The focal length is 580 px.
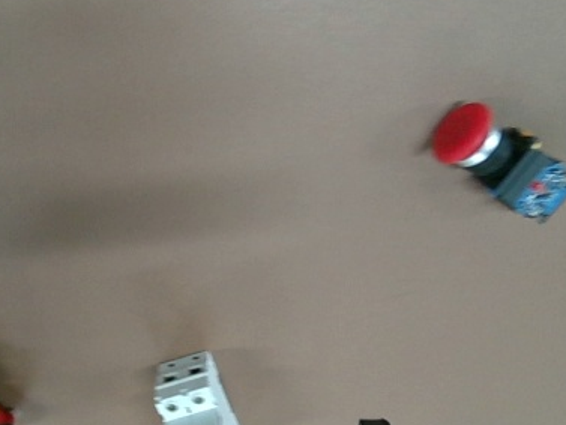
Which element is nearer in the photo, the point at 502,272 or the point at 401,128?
the point at 401,128

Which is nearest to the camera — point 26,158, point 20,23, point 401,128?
point 20,23

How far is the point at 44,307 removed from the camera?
0.360 metres

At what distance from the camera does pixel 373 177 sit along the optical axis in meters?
0.360

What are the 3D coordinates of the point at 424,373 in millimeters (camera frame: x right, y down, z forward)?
(99, 114, 420)

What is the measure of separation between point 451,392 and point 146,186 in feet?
0.866

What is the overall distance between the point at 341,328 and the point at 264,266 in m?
0.071

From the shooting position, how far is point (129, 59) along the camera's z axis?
314 mm

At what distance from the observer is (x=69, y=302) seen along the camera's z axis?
36.2 centimetres

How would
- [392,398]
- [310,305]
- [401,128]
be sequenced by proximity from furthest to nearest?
[392,398] → [310,305] → [401,128]

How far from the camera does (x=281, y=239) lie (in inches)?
14.44

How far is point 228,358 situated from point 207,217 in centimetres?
10.5

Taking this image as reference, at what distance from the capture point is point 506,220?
0.383 meters

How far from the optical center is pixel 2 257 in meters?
0.344

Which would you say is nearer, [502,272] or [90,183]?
[90,183]

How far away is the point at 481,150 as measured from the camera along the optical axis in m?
0.330

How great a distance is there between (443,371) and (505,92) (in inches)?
7.73

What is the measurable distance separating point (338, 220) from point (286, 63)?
4.00 inches

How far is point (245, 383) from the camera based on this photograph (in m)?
0.403

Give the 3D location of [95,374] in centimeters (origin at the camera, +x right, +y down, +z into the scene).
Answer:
(-12.8, 11.1, 38.4)

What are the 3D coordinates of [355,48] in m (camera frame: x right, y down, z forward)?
(0.039, -0.091, 0.329)

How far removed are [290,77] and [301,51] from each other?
1.5 cm

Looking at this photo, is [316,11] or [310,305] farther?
[310,305]
